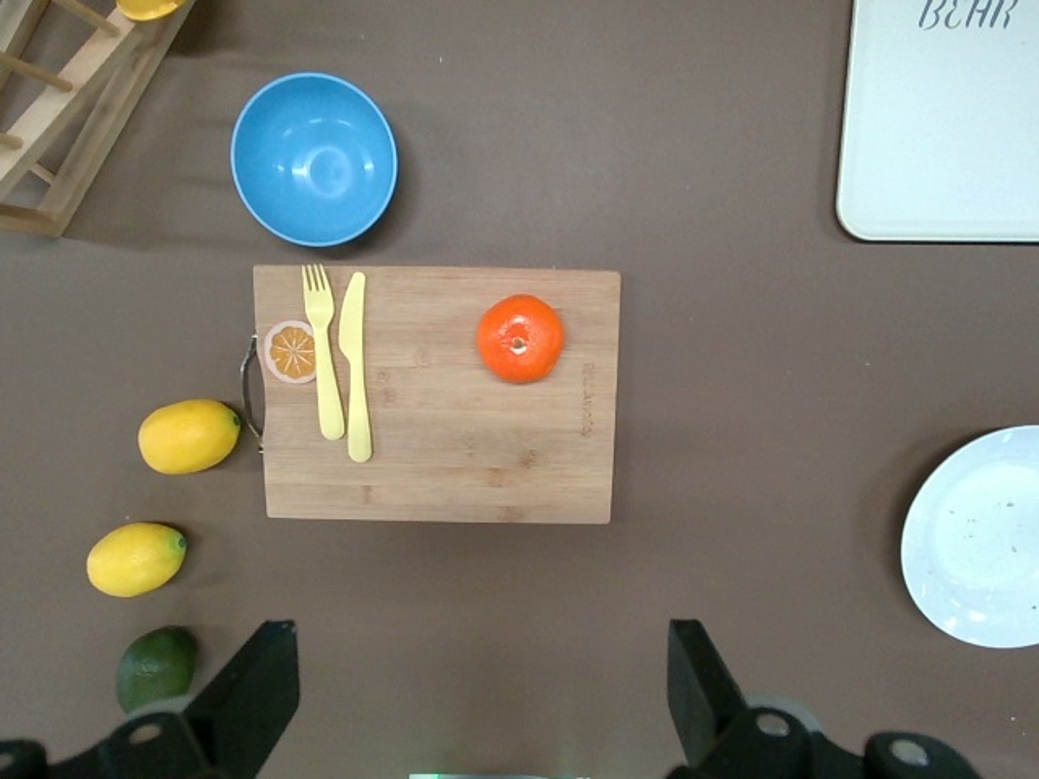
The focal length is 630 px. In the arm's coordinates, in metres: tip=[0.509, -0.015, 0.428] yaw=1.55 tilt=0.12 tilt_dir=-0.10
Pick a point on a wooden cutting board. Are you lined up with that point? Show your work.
Wooden cutting board: pixel (474, 447)
Spot straight below the gripper: (516, 379)
Gap right in the image ≈ -0.041 m
Gap up in the image ≈ -0.071 m
Image right, in the arm's axes = (cos(yaw), sin(yaw)) = (cos(1.55), sin(1.55)) = (0.021, 1.000)
Image up, in the arm's axes = (-sin(yaw), cos(yaw)) = (-1.000, 0.021)
Move = gap right × image right + gap up × image up = -0.041 × (0.021, 1.000) + (-0.071) × (-1.000, 0.021) = (0.070, -0.042) m
New position = tip + move = (0.509, -0.015) + (0.070, -0.042) = (0.579, -0.057) m
Length of the move = √(0.070² + (-0.042)²) = 0.082 m
Lined up (within 0.02 m)? 0.082 ≥ 0.02, so no
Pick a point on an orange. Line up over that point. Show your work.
Orange: pixel (521, 336)
Spot straight below the gripper: (516, 379)
Gap right in the image ≈ 0.005 m
Gap up in the image ≈ 0.036 m
Image right, in the arm's axes = (cos(yaw), sin(yaw)) = (cos(1.55), sin(1.55)) = (0.021, 1.000)
Image up, in the arm's axes = (-sin(yaw), cos(yaw)) = (-1.000, 0.021)
Move = gap right × image right + gap up × image up = 0.005 × (0.021, 1.000) + 0.036 × (-1.000, 0.021) = (-0.036, 0.006) m
New position = tip + move = (0.509, -0.015) + (-0.036, 0.006) = (0.473, -0.009) m
Length of the move = √((-0.036)² + 0.006²) = 0.036 m
Lined up already (within 0.02 m)? 0.036 ≥ 0.02, so no
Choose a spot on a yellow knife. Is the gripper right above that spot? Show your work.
Yellow knife: pixel (351, 317)
Spot straight below the gripper: (516, 379)
Gap right in the image ≈ -0.147 m
Gap up in the image ≈ 0.051 m
Image right, in the arm's axes = (cos(yaw), sin(yaw)) = (cos(1.55), sin(1.55)) = (0.021, 1.000)
Image up, in the arm's axes = (-sin(yaw), cos(yaw)) = (-1.000, 0.021)
Move = gap right × image right + gap up × image up = -0.147 × (0.021, 1.000) + 0.051 × (-1.000, 0.021) = (-0.054, -0.146) m
New position = tip + move = (0.509, -0.015) + (-0.054, -0.146) = (0.455, -0.161) m
Length of the move = √((-0.054)² + (-0.146)²) = 0.156 m
Lined up (within 0.02 m)? 0.156 ≥ 0.02, so no
